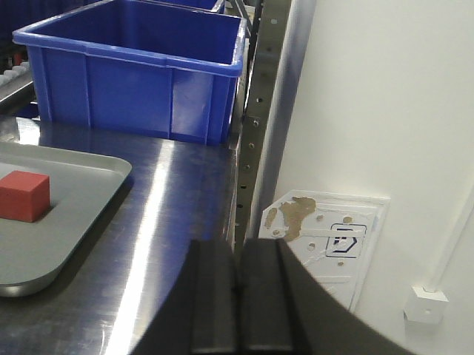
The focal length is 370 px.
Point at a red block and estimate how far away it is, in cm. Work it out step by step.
Location: (24, 195)
Endpoints: (25, 171), (25, 221)
Apparent size = 221 − 171 = 50 px
Physical size ≈ 4.9 cm
Depth = focal length × physical size / apparent size = 370 × 4.9 / 50 = 36.3 cm
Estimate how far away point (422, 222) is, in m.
0.919
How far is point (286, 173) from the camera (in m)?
0.872
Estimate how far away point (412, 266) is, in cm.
97.1
